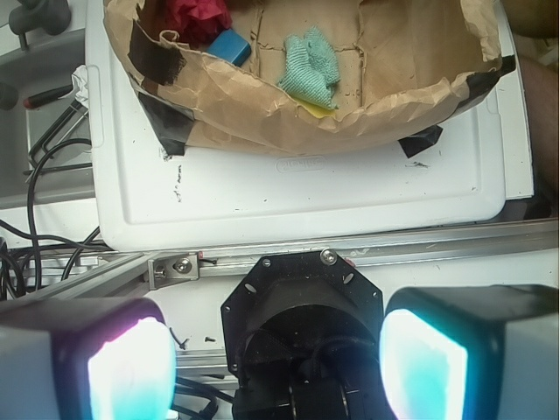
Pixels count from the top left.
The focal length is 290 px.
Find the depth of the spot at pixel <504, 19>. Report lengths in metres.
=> 0.263
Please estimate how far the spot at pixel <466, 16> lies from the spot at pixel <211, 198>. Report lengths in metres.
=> 0.242
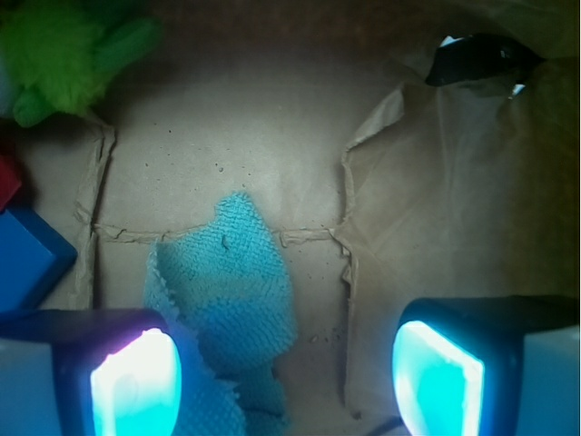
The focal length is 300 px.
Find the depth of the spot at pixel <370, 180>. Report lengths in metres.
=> 0.128
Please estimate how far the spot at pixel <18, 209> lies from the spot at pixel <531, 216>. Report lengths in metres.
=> 0.199
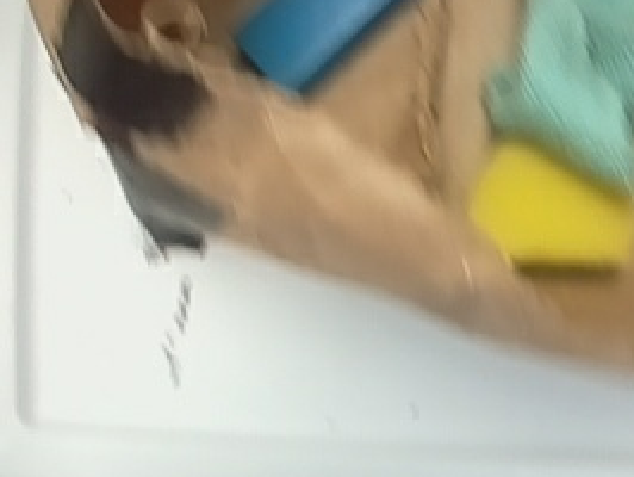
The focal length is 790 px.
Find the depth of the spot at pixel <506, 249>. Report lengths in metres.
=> 0.234
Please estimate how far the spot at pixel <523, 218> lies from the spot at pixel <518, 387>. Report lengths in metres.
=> 0.061
